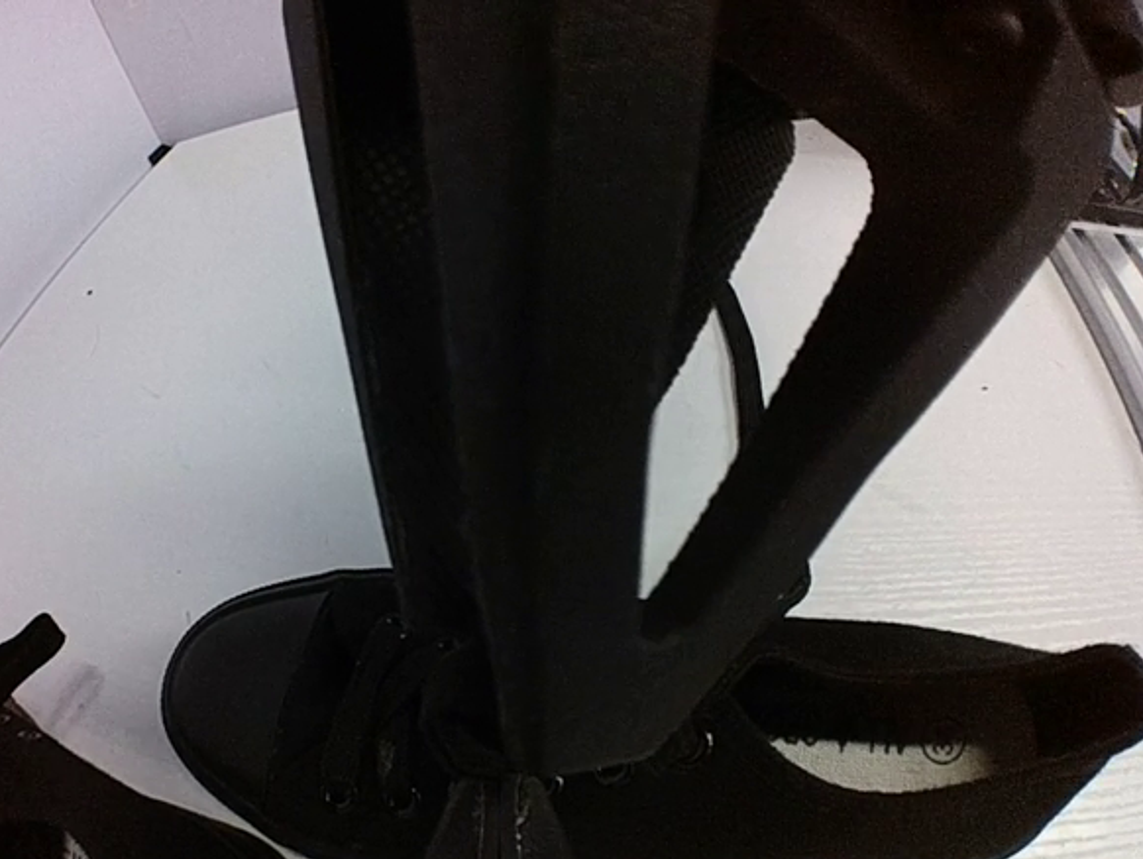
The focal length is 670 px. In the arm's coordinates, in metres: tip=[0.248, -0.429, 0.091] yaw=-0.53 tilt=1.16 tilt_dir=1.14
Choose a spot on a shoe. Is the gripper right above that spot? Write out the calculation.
Shoe: pixel (26, 836)
Going straight down, the gripper lands at: (575, 855)
Gap right in the image ≈ -0.150 m
Gap up in the image ≈ -0.016 m (measured in the arm's xy plane; from this camera angle, the point appears above the landing spot)
Image right, in the arm's axes = (cos(yaw), sin(yaw)) = (cos(-0.53), sin(-0.53)) = (0.863, -0.506)
Image up, in the arm's axes = (-sin(yaw), cos(yaw)) = (0.506, 0.863)
Move = gap right × image right + gap up × image up = -0.150 × (0.863, -0.506) + (-0.016) × (0.506, 0.863) = (-0.138, 0.062) m
Goal = tip + move = (0.248, -0.429) + (-0.138, 0.062) = (0.110, -0.367) m
Length of the move = √((-0.138)² + 0.062²) = 0.151 m
Lined up (within 0.02 m)? 0.151 ≥ 0.02, so no
